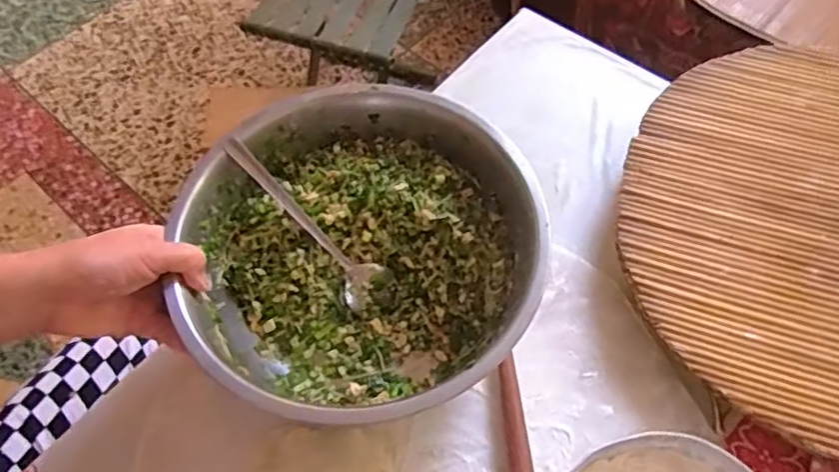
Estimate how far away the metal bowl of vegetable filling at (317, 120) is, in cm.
48.8
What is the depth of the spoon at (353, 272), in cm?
50.2
